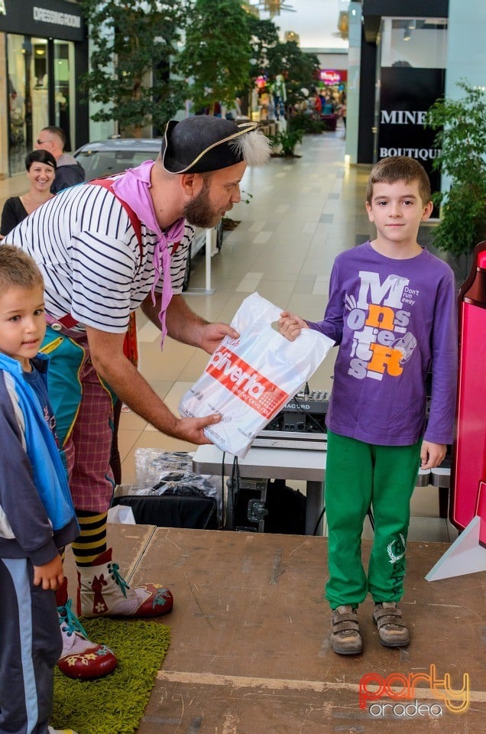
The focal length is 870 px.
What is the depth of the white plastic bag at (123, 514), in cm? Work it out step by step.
Edge pixels: (107, 518), (134, 518)
Actual span ≈ 12.0 cm
Apparent span = 134 - 107 = 27 px
Distance = focal length × actual span / apparent span = 870 × 12.0 / 27 = 386.7 cm
